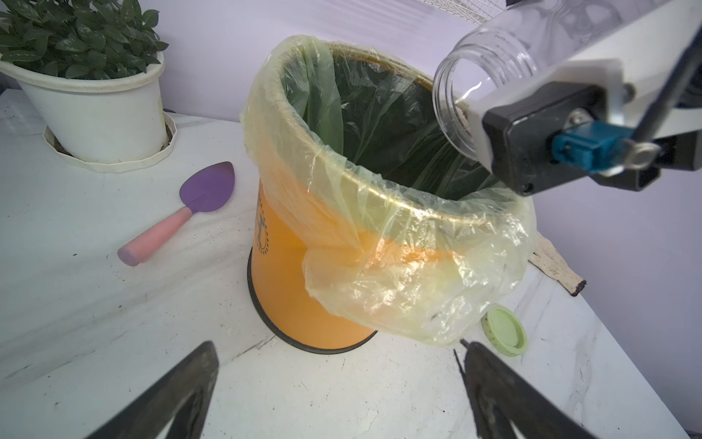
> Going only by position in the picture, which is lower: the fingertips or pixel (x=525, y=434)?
pixel (x=525, y=434)
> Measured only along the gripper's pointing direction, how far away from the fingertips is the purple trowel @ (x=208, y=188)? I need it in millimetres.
320 millimetres
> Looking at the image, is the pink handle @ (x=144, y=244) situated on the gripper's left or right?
left
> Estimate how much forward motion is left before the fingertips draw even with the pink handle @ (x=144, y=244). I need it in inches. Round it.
8 inches
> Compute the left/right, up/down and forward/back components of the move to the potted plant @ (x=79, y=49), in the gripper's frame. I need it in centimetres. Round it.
29 centimetres left, 12 centimetres up and 26 centimetres forward
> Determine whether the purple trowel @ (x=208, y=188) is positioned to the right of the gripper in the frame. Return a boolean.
false
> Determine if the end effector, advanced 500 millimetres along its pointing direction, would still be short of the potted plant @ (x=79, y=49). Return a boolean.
false
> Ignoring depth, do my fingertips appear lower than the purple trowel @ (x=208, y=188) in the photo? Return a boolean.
true
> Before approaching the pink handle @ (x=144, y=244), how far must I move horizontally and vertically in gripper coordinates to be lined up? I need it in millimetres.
245 millimetres left and 77 millimetres down
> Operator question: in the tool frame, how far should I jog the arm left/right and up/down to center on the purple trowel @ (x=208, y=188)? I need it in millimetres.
225 millimetres left and 56 millimetres down
